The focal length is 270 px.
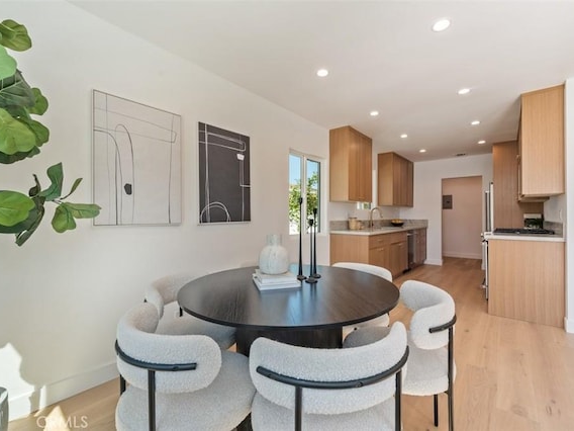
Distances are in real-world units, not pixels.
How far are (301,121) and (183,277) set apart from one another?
2.75 meters

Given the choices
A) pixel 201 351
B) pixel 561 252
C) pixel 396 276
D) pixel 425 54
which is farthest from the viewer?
pixel 396 276

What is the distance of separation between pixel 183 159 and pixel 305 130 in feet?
6.62

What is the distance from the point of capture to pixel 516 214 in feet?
15.8

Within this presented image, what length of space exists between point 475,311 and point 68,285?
406 cm

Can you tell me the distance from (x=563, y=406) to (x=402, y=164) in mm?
5145

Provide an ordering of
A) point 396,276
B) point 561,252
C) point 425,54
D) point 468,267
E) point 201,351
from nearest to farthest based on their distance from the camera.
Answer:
1. point 201,351
2. point 425,54
3. point 561,252
4. point 396,276
5. point 468,267

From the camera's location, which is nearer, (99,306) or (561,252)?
(99,306)

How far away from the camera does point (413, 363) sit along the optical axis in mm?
1270

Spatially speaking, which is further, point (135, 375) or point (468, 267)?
point (468, 267)

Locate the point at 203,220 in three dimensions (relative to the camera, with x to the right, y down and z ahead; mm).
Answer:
(-757, 41, 2515)

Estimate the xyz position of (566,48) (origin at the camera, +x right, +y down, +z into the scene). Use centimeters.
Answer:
(227, -135, 214)

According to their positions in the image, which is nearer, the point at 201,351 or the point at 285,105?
the point at 201,351

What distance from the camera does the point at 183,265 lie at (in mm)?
2389

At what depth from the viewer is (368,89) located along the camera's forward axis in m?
2.90

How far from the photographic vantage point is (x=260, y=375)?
2.81 feet

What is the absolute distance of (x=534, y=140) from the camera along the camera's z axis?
2882 mm

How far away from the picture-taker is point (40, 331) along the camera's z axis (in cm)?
171

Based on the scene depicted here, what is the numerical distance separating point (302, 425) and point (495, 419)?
55.4 inches

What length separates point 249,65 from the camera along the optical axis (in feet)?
8.14

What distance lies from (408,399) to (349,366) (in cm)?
137

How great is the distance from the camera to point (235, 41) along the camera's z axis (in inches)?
84.5

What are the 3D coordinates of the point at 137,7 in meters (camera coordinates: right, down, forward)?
(-0.98, -1.37, 1.82)
